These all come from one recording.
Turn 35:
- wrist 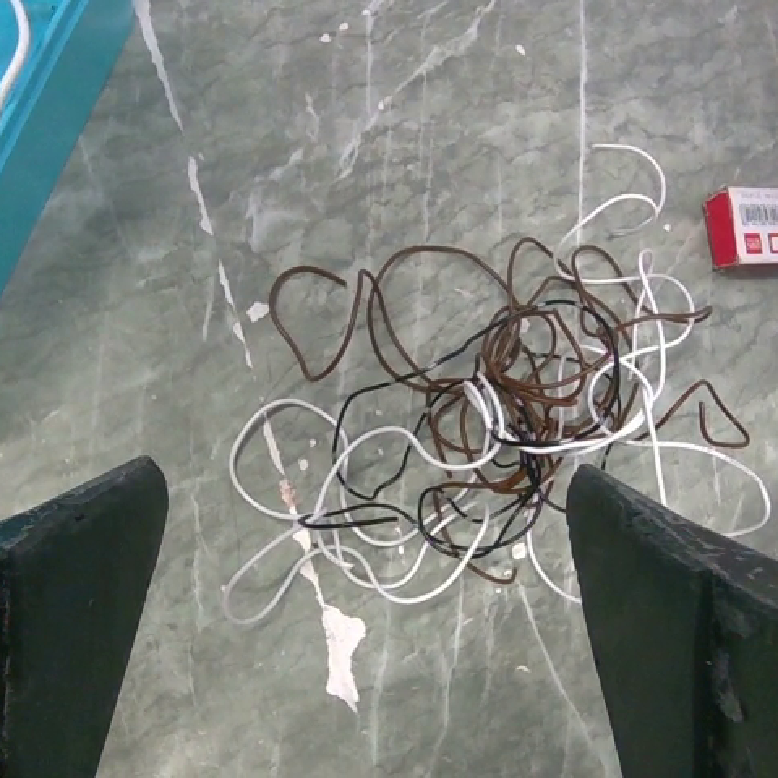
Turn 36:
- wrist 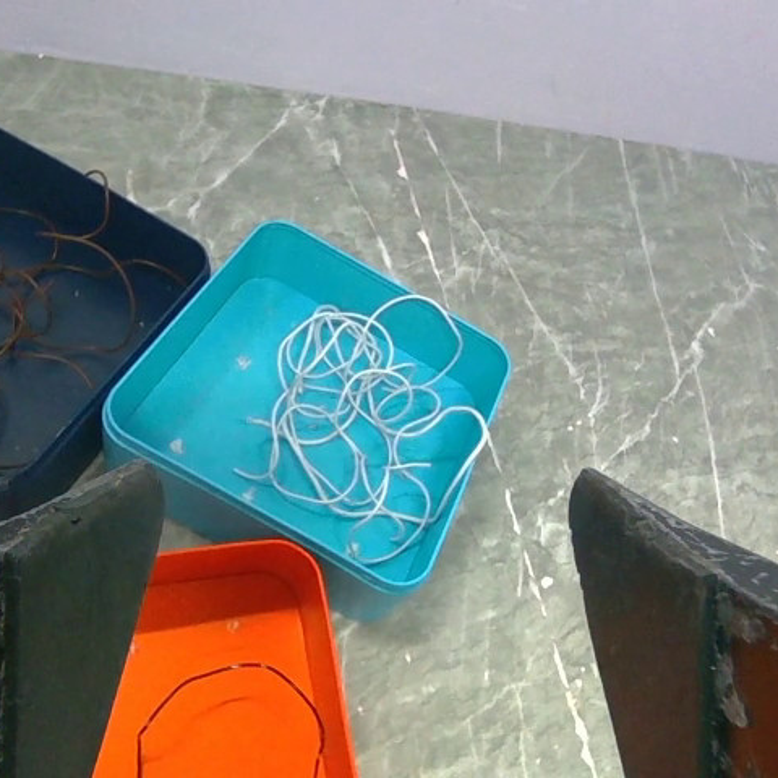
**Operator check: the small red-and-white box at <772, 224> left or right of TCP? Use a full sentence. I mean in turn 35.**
Relative to my fingers, the small red-and-white box at <772, 224> is on my right.

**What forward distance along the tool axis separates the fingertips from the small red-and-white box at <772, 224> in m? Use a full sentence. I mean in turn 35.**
The fingertips would draw level with the small red-and-white box at <772, 224> after a forward move of 0.197 metres.

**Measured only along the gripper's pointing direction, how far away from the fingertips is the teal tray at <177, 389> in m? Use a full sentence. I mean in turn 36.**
The forward distance from the fingertips along the gripper's pointing direction to the teal tray at <177, 389> is 0.183 metres.

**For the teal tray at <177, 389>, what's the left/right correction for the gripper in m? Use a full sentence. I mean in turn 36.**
I need to move sideways to line up with the teal tray at <177, 389>, and the move is 0.124 metres left.

